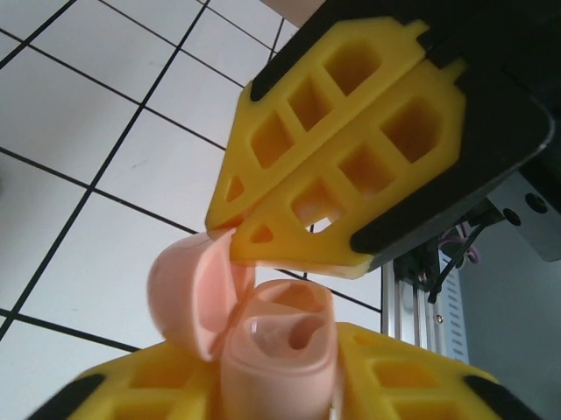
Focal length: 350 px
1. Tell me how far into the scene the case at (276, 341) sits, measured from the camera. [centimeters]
Approx. 7.0 centimeters
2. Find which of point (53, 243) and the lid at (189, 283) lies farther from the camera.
Point (53, 243)
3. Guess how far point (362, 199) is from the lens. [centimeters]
Approx. 7.0 centimeters
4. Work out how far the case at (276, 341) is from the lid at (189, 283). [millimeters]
Approx. 23 millimeters
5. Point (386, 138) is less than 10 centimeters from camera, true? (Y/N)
Y
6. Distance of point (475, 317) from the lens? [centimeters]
Approx. 44.8 centimeters
